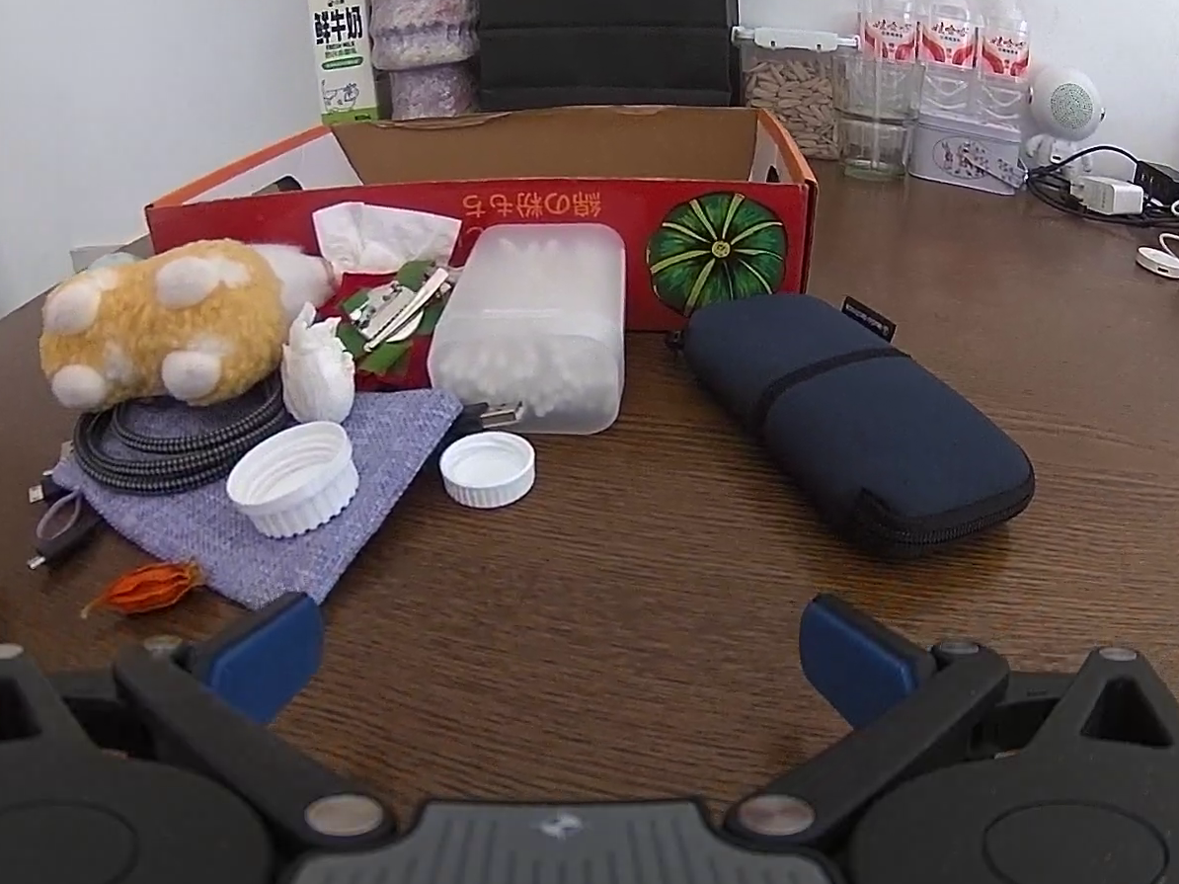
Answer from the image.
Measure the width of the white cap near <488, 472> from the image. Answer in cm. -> About 3.0 centimetres.
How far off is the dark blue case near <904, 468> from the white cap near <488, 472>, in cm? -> About 12.5 centimetres.
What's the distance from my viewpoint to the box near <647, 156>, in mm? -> About 494 millimetres.
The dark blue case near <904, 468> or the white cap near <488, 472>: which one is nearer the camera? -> The dark blue case.
